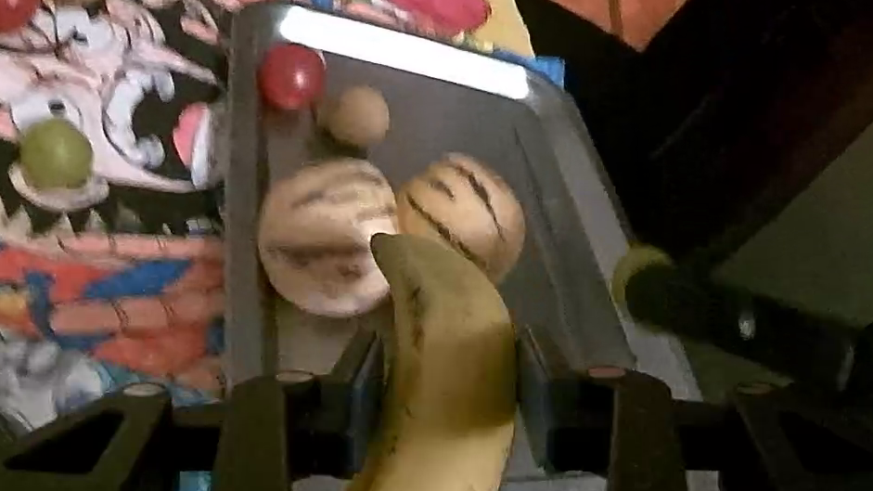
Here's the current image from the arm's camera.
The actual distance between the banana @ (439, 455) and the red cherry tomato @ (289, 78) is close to 8.5 inches.
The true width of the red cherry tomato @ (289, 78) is 1.2 inches.
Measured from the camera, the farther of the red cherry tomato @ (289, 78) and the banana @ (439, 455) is the red cherry tomato.
